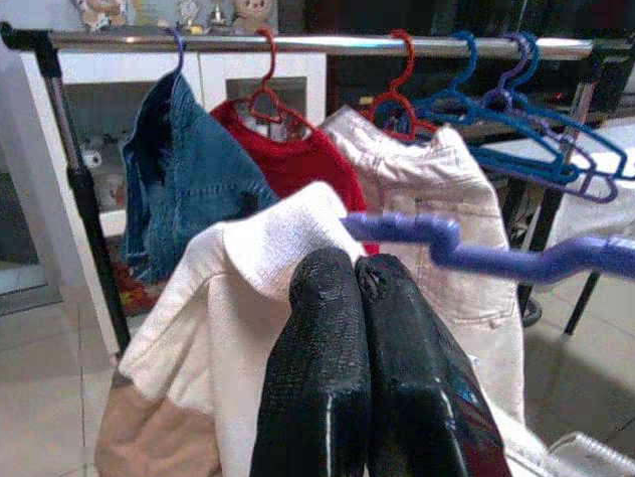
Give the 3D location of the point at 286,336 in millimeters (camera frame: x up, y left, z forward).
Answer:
(-16, 5, 67)

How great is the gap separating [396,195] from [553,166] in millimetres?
222

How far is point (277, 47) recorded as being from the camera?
493mm

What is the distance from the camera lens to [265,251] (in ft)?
0.352

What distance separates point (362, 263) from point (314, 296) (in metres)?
0.022

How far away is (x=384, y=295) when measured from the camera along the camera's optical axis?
0.075 meters

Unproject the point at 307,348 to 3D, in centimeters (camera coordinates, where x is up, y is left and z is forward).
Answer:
(-1.7, 0.1, 6.2)

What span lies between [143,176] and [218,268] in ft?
1.371

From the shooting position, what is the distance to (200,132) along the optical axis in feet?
1.465

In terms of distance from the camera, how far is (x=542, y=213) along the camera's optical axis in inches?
24.58

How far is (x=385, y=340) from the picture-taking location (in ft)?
0.212

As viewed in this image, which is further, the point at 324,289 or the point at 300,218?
the point at 300,218

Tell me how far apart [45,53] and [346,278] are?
1.807 ft

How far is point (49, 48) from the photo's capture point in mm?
467

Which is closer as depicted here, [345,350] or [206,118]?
[345,350]

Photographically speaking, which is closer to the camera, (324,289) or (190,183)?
(324,289)

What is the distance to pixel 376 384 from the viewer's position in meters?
0.060
